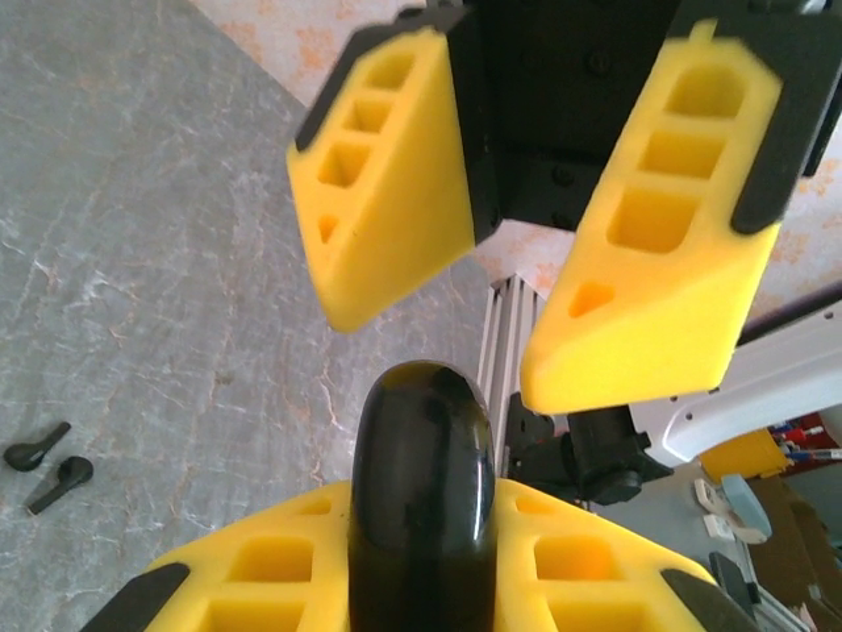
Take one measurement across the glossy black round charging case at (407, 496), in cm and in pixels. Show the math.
True size: about 1.9 cm
Edges: (351, 496), (494, 496)
Size in the image = 494 - 351 = 143 px
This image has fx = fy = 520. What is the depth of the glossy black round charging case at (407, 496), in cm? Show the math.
Depth = focal length * true size / size in the image = 520 * 1.9 / 143 = 6.9 cm
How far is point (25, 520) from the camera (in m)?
0.251
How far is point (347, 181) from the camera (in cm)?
11.1
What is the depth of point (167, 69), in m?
0.469
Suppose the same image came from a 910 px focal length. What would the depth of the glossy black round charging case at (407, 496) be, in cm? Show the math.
Depth = focal length * true size / size in the image = 910 * 1.9 / 143 = 12.1 cm
